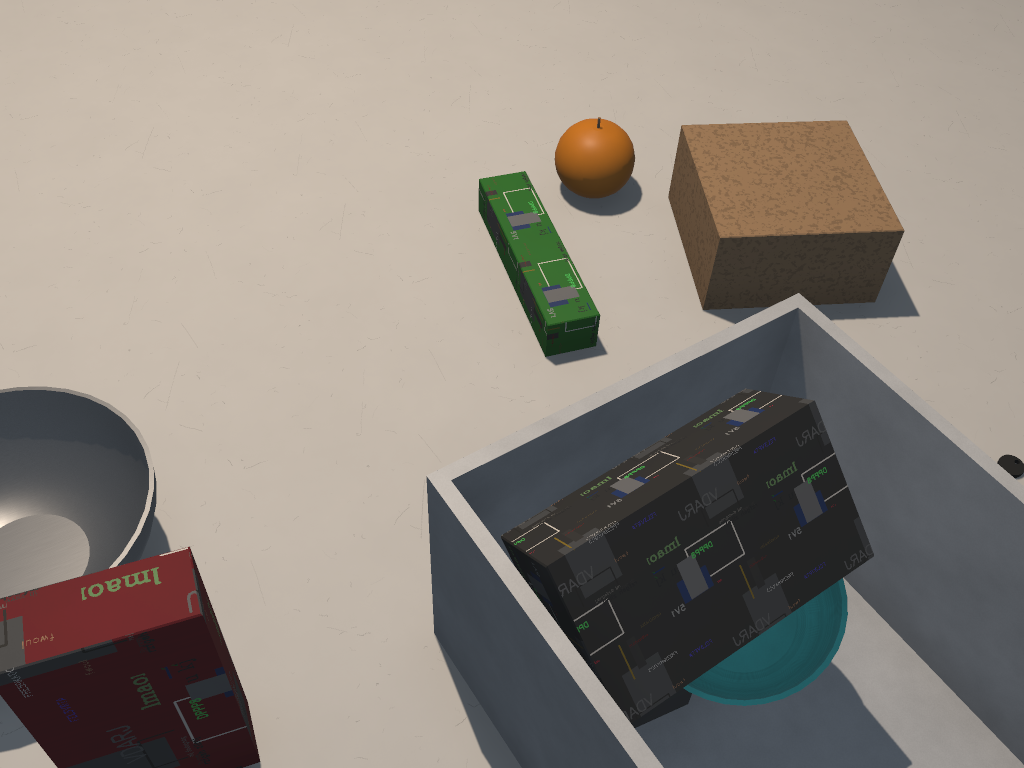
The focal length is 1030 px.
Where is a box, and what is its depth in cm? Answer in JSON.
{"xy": [694, 545], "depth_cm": 50.7}
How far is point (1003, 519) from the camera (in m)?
0.546
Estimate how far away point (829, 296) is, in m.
0.859
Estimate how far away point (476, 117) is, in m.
1.027
